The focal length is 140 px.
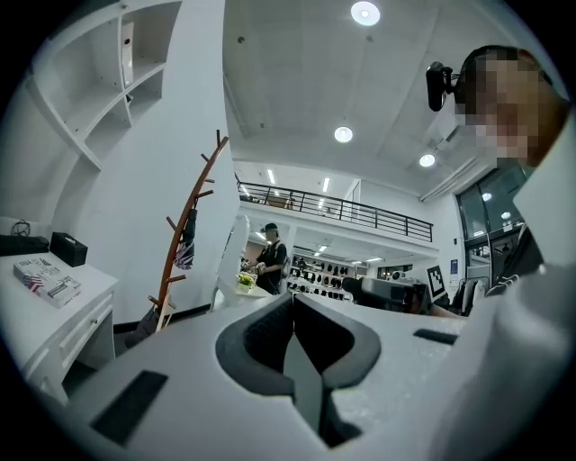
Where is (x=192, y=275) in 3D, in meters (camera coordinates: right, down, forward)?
(-1.265, 0.604, 1.501)

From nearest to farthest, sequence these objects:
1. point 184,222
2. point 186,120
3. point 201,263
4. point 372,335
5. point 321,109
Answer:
1. point 372,335
2. point 184,222
3. point 186,120
4. point 201,263
5. point 321,109

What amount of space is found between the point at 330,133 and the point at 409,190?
13.204 ft

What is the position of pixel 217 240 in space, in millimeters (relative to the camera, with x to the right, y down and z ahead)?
(-1159, 194, 2038)

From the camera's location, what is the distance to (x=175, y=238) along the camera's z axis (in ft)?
1.556

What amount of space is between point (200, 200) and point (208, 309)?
171.3cm

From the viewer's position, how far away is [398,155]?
4.171 metres

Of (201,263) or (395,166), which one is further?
(395,166)

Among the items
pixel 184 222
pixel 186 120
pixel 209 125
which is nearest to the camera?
pixel 184 222

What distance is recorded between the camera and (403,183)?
4609mm

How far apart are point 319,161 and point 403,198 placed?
4.027 m

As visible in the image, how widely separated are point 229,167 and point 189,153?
86.7cm

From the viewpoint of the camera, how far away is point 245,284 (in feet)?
4.091

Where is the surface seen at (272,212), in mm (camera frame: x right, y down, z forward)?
(-583, -582, 4622)

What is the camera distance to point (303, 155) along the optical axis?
16.622ft

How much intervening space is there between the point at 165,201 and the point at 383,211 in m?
5.864

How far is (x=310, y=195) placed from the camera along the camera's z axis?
16.645 ft

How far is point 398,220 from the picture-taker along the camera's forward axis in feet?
14.133

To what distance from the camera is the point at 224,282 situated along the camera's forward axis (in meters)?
1.455

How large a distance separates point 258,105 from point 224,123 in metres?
3.715

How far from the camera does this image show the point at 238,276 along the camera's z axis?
129.6cm

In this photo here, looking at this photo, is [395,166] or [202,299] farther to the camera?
[395,166]

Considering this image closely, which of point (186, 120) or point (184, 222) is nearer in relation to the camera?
point (184, 222)
